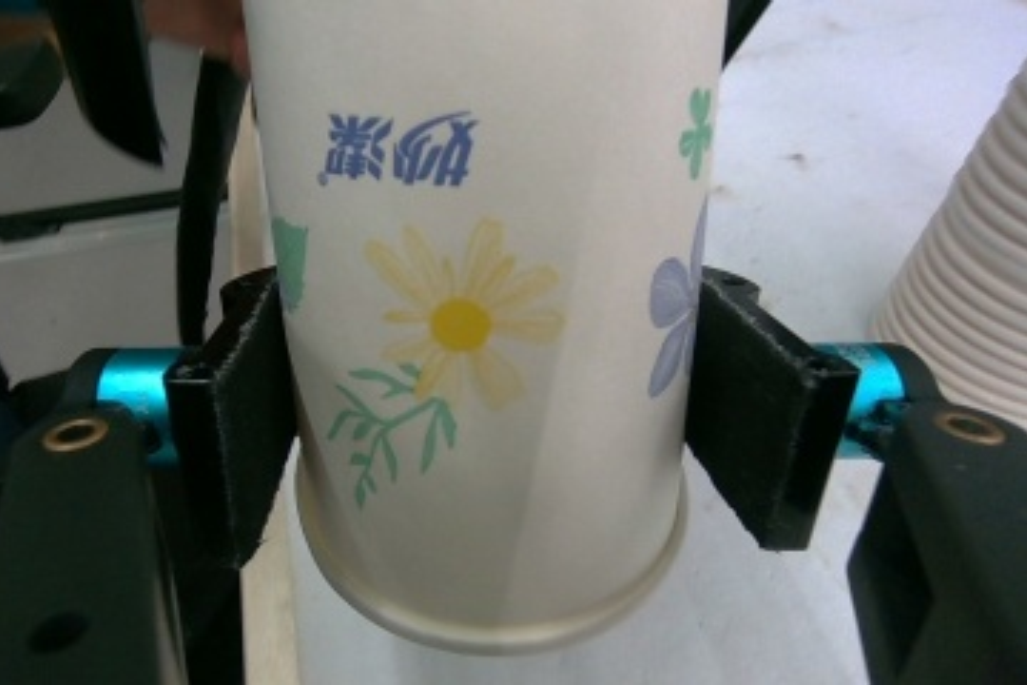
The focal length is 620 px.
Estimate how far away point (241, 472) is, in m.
0.082
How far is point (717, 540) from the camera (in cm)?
17.3
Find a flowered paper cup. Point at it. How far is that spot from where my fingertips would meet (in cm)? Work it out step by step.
Where the fingertips would meet: at (481, 378), depth ≈ 11.2 cm
Flowered paper cup: at (486, 129), depth ≈ 6.5 cm
Ahead = object depth - fingertip depth = 6.5 - 11.2 = -4.7 cm
Right of the fingertips ≈ -0.3 cm
Down from the fingertips ≈ -2.9 cm
Straight-line distance = √(ahead² + right² + down²) = √((-4.7)² + (-0.3)² + (-2.9)²) = 5.5 cm
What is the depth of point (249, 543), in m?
0.085
